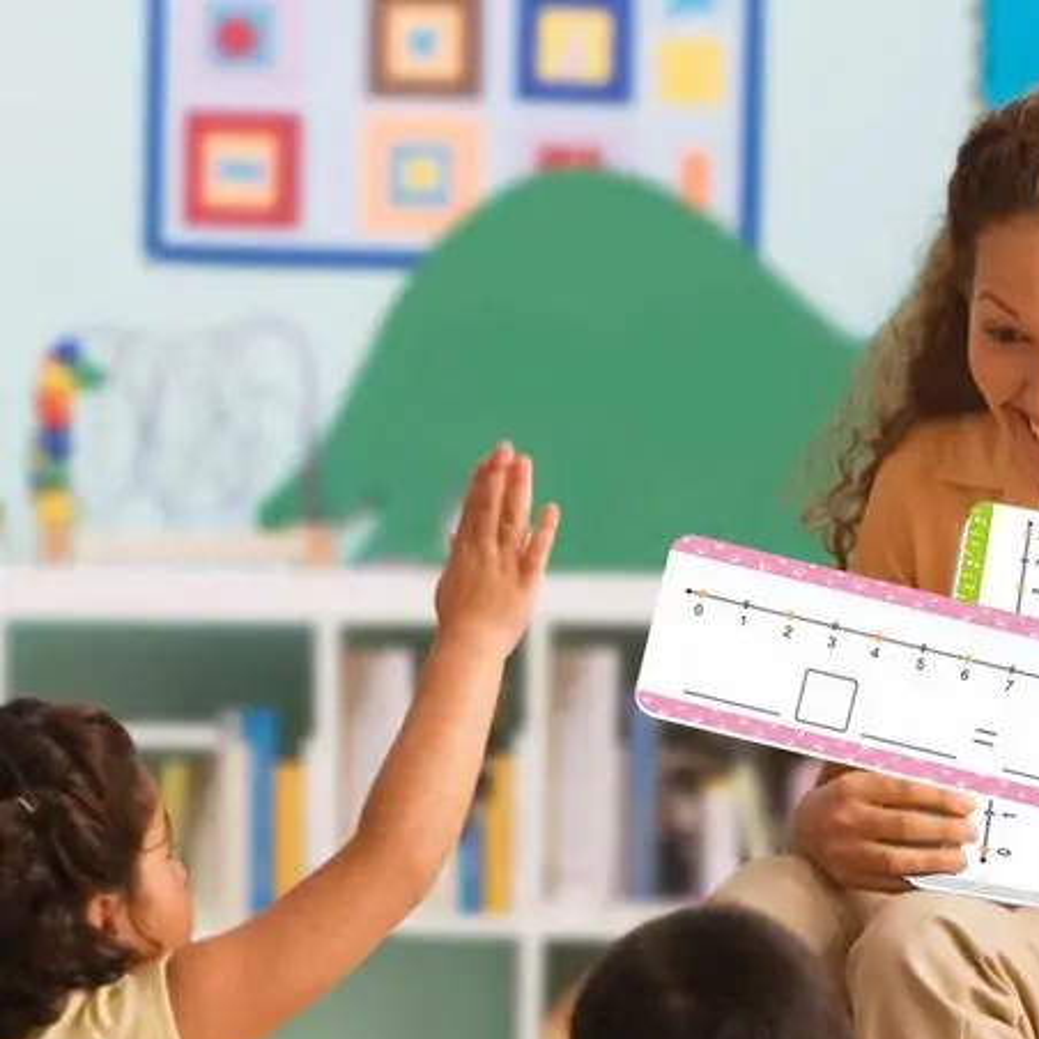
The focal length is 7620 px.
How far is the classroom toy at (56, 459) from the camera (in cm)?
1029.7
